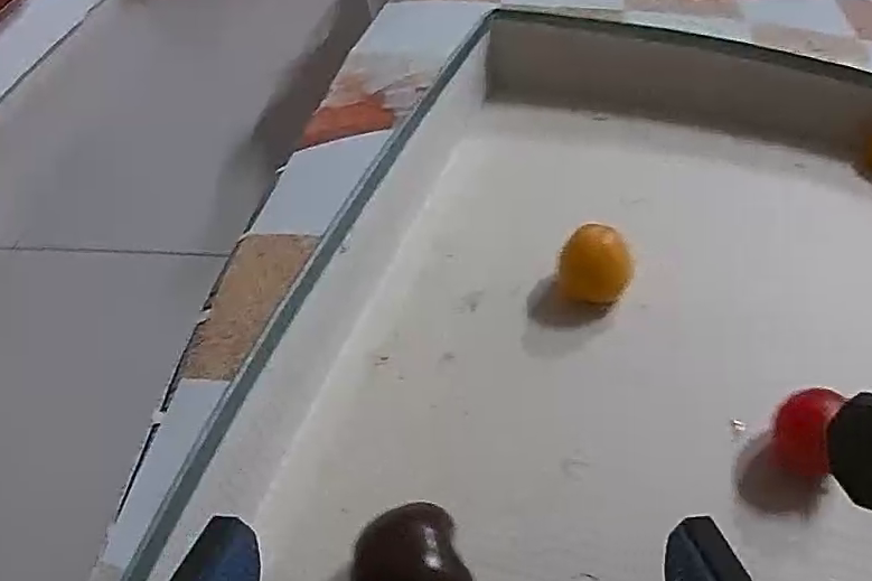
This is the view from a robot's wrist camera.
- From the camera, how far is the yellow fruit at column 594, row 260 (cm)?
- ~18.7 centimeters
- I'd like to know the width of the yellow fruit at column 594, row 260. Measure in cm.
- ~2.1 centimeters
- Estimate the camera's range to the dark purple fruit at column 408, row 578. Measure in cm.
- ~13.1 centimeters
